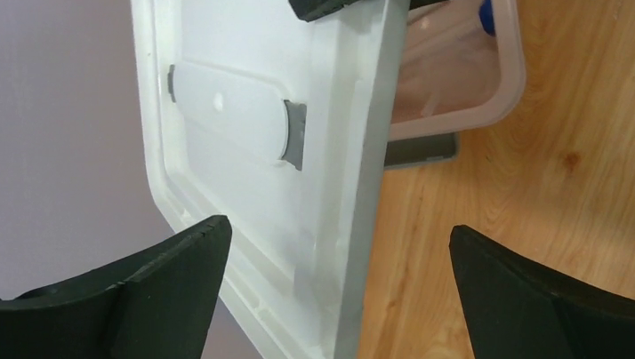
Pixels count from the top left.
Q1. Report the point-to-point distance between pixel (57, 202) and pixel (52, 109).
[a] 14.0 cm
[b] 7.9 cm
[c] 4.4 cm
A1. a

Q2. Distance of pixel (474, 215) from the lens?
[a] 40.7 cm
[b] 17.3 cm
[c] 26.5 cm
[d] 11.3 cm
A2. a

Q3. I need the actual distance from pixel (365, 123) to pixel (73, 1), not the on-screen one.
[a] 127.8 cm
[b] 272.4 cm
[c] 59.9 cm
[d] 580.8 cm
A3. c

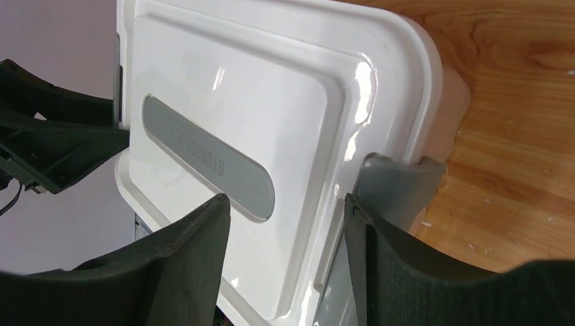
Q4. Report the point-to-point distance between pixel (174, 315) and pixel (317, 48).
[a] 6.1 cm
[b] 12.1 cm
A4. b

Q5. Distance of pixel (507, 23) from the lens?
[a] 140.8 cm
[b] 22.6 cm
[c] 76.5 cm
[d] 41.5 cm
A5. b

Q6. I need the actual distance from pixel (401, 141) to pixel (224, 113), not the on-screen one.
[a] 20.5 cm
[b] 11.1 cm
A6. b

